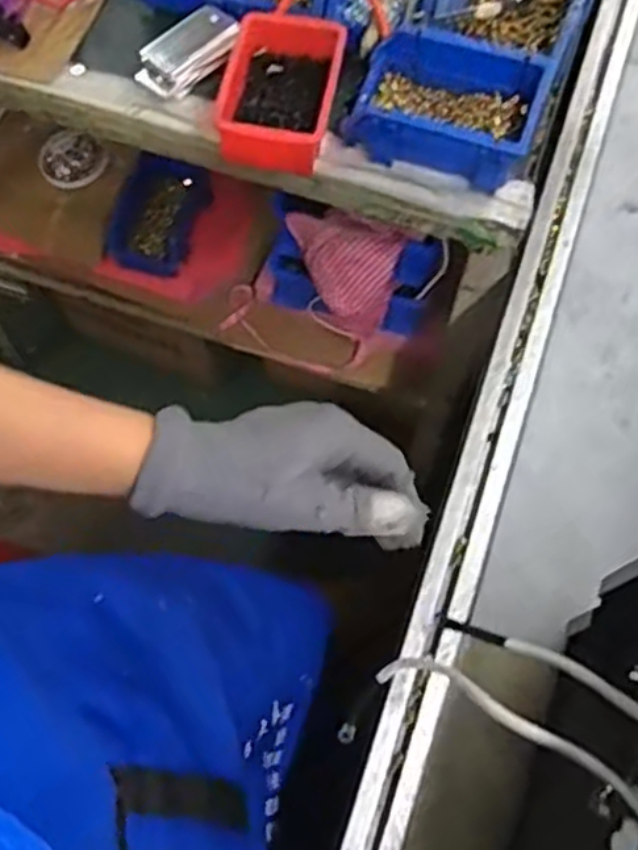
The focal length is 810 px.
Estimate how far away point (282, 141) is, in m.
0.721
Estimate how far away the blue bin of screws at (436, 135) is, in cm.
72.5
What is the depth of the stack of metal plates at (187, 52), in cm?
79.0
